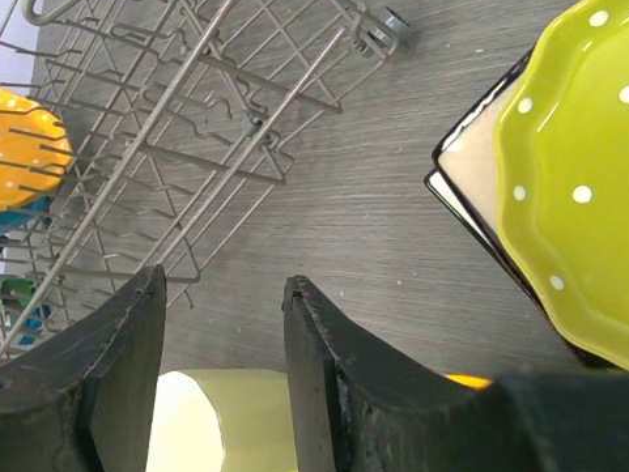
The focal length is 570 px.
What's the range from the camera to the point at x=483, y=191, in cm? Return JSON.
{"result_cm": 30.9}

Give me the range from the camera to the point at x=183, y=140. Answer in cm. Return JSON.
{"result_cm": 52.8}

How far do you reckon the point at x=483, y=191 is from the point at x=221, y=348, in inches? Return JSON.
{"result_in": 10.0}

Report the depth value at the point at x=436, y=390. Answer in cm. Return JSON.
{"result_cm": 8.0}

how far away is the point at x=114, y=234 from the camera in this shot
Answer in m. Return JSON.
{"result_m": 0.593}

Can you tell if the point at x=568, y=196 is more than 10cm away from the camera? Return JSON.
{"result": true}

